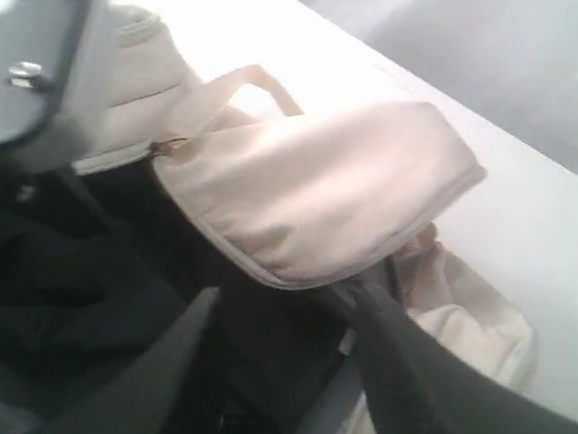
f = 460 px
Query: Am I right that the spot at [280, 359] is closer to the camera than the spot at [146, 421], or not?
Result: No.
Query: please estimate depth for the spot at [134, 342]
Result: 0.381 m from the camera.
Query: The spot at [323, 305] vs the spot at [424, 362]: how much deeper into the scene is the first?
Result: The spot at [323, 305] is farther by 0.327 m.
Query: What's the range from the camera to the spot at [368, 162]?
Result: Around 0.365 m.
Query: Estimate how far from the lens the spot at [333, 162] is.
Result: The depth is 0.368 m.
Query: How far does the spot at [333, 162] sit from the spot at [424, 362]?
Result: Just about 0.295 m.
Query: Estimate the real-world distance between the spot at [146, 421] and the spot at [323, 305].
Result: Estimated: 0.349 m.
